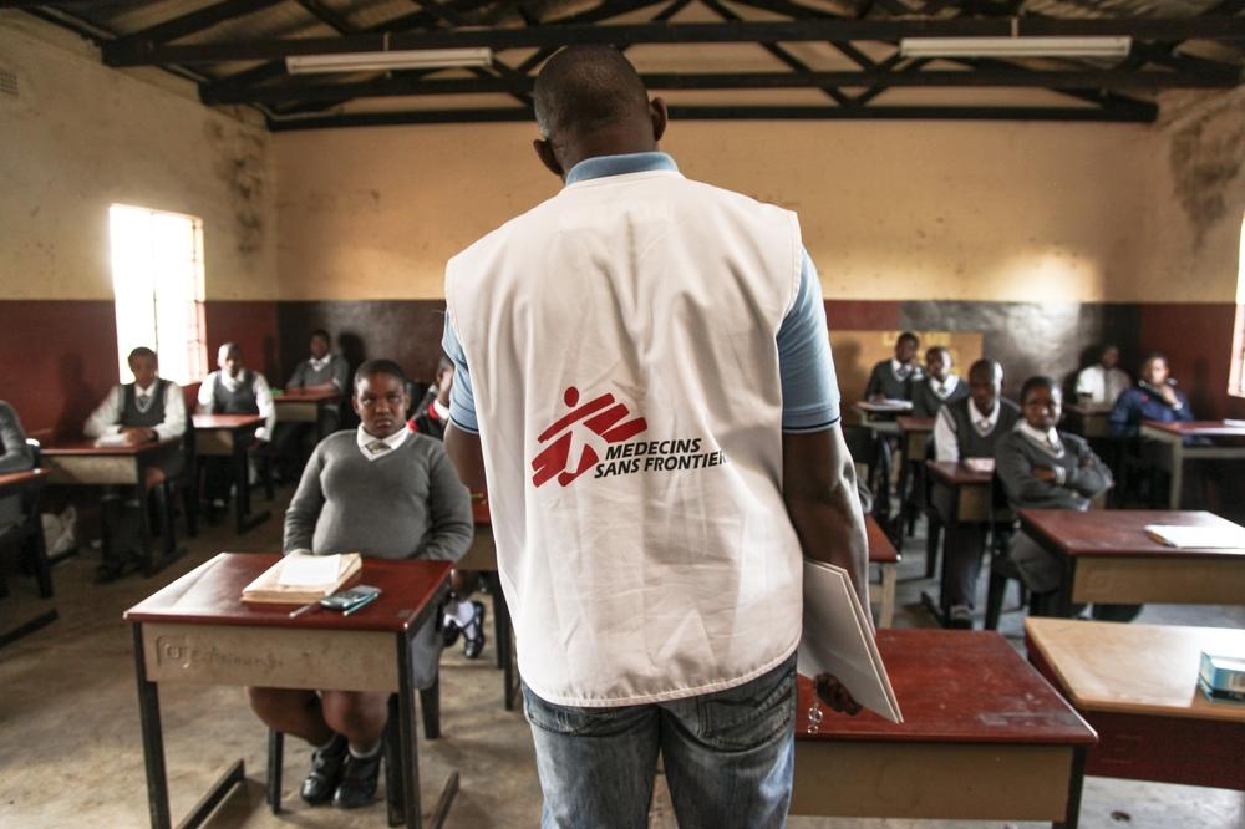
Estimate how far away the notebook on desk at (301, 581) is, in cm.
196.4
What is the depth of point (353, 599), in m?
1.89
